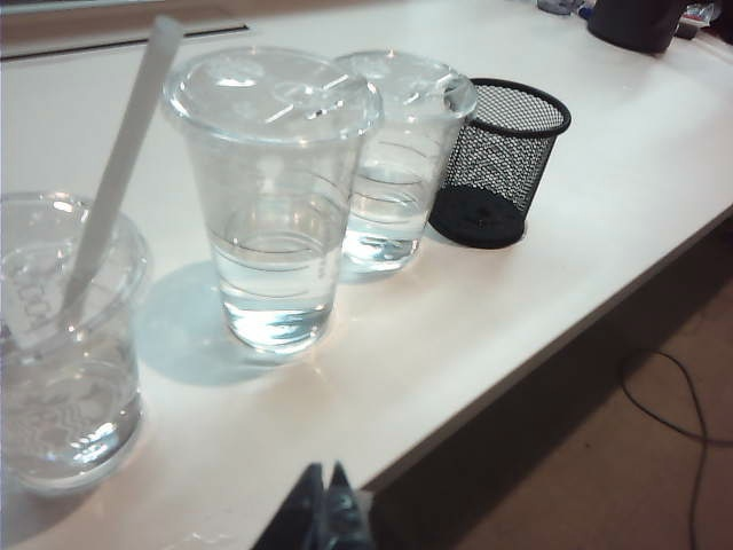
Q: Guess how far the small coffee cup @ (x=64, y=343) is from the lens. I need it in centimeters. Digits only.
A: 17
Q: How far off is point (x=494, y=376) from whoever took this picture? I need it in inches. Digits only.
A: 12
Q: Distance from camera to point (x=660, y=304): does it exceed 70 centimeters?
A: yes
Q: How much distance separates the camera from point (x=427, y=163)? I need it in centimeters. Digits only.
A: 31
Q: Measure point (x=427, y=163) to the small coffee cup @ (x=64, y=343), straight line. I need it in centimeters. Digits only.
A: 21
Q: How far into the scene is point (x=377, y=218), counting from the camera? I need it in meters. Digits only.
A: 0.34
